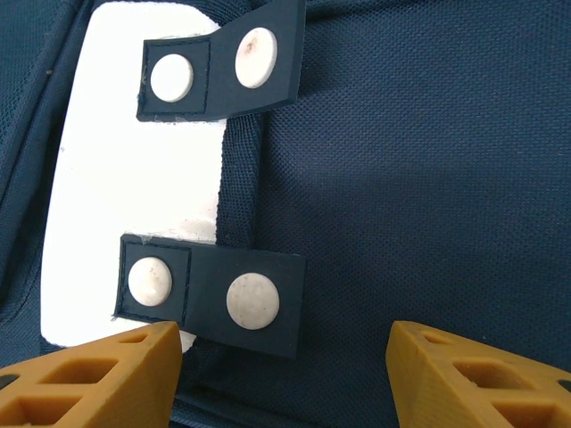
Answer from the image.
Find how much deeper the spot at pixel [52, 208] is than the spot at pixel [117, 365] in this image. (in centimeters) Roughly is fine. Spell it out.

four centimetres

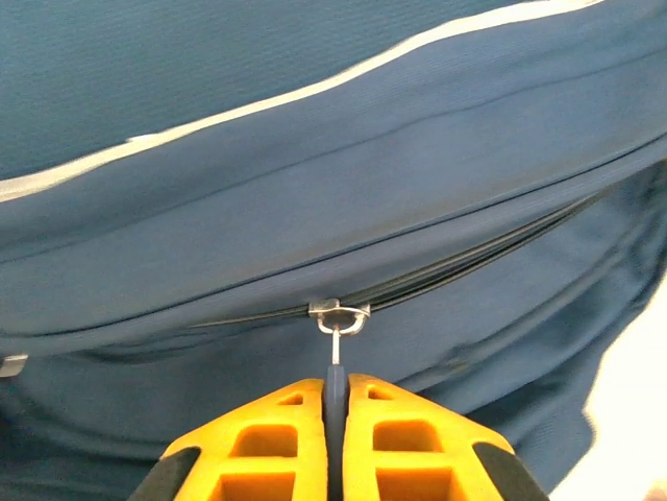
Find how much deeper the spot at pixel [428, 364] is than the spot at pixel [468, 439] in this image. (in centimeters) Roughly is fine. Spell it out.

eight centimetres

